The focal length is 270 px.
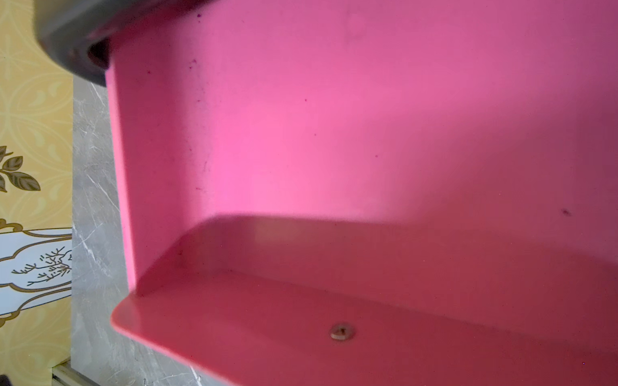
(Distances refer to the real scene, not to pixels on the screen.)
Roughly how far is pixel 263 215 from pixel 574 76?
9.8cm

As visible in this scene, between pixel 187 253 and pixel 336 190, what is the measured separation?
0.235 ft

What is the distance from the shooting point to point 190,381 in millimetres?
361

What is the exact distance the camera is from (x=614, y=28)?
0.155 ft

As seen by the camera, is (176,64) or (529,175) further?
(176,64)

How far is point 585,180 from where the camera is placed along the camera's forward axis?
0.179ft

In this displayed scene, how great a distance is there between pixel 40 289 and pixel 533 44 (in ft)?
2.495

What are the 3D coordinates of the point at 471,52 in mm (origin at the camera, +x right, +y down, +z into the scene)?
(41, -33, 62)

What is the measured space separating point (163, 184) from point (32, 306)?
2.119 feet

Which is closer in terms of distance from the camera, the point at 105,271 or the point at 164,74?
the point at 164,74

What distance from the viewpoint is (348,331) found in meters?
0.080

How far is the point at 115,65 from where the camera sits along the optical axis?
100mm

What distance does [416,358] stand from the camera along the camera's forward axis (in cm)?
6.8

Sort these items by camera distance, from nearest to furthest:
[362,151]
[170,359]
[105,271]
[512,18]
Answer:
[512,18], [362,151], [170,359], [105,271]

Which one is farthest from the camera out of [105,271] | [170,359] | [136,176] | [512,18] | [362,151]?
[105,271]

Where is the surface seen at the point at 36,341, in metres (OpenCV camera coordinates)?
(-0.482, 0.245, 0.564)

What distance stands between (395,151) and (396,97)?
1.5 cm

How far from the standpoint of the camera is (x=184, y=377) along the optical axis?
0.366m

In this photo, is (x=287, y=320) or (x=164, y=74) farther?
(x=164, y=74)

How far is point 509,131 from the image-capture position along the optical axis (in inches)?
2.42

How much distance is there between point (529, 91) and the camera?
57 mm

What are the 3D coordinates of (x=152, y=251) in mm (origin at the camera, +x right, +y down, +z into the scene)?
(-60, 21, 115)

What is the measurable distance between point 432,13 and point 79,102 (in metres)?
0.638
